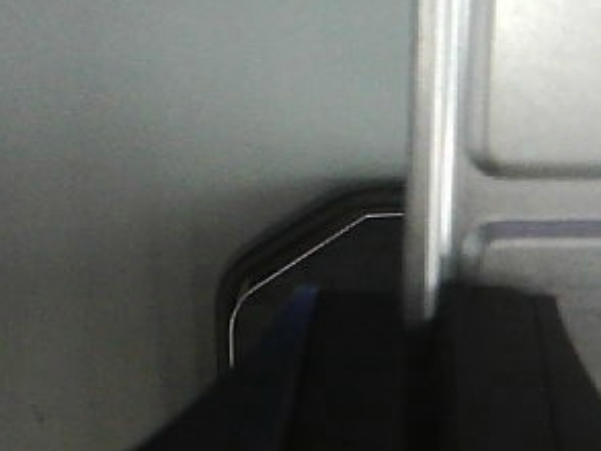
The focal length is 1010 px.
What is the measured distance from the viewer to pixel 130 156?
0.917m

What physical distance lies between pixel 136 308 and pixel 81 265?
6.8 cm

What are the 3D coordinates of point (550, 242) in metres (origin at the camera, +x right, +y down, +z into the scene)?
(0.033, 0.002, 0.130)

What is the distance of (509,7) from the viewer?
0.120m

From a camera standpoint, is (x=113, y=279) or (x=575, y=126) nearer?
(x=575, y=126)

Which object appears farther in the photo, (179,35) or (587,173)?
(179,35)

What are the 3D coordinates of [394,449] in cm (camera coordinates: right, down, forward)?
(0.8, 1.9, 8.9)

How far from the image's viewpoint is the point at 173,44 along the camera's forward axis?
2.962 ft

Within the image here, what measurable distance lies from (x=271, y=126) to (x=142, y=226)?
0.154 m

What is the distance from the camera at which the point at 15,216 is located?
97.2 cm

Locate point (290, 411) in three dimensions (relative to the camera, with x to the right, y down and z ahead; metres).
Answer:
(-0.001, 0.017, 0.093)

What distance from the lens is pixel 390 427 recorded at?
0.092 m

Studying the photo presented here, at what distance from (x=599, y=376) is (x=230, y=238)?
33.11 inches

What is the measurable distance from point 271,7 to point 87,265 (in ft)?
0.990

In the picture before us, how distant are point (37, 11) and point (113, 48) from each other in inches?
2.87

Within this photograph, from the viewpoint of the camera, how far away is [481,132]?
0.125 m

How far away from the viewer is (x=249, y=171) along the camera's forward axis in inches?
36.73

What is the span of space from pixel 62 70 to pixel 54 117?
0.142 feet

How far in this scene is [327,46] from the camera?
2.986 feet

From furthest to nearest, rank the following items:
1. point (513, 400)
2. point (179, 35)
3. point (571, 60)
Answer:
1. point (179, 35)
2. point (571, 60)
3. point (513, 400)

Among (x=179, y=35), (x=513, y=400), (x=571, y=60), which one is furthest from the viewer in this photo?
(x=179, y=35)

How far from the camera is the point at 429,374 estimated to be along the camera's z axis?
10.5 cm
